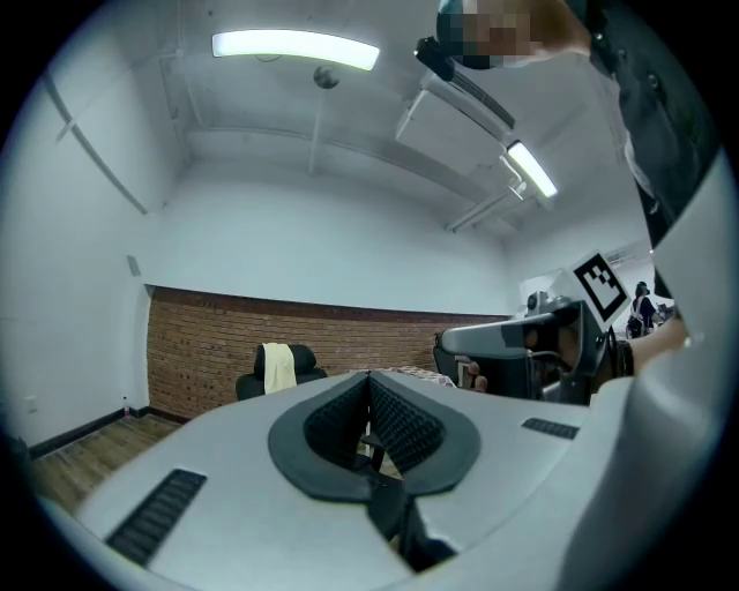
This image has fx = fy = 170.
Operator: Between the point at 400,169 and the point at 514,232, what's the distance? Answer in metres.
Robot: 2.735 m
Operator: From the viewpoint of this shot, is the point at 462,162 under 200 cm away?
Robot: yep
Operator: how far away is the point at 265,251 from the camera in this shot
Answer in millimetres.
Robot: 1505 mm
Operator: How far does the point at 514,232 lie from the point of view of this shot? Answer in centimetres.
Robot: 276.7 cm
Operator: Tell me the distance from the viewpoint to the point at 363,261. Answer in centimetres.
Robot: 184.6 cm
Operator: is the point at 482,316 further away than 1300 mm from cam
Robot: yep
